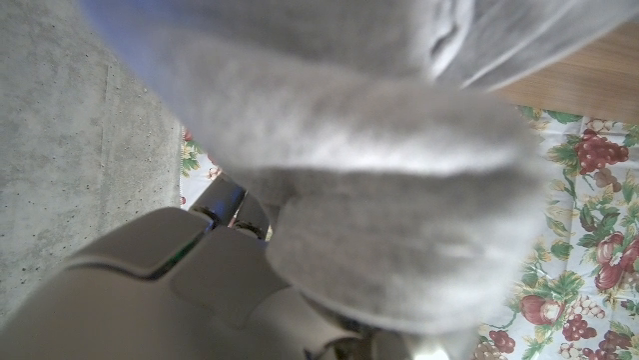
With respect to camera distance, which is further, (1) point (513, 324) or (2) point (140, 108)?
(1) point (513, 324)

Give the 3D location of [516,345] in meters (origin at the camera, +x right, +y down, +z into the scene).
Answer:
(0.430, 0.316, 0.472)

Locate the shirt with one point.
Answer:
(379, 180)

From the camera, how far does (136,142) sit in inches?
16.47

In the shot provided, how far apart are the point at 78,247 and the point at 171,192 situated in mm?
188

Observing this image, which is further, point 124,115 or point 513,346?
point 513,346

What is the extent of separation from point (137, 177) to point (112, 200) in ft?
0.189

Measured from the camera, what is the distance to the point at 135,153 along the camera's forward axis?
420 mm

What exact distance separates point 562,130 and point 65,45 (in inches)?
33.69

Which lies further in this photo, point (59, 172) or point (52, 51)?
point (59, 172)

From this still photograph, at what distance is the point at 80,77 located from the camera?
31.4 cm

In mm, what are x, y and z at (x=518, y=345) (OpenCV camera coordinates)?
(434, 315, 472)

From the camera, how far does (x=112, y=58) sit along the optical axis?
0.349 meters

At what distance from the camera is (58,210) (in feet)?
1.042

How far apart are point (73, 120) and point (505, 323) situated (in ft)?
2.816

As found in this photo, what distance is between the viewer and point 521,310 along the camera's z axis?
1.545 feet

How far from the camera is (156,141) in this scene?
1.519ft

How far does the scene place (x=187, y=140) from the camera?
20.15 inches
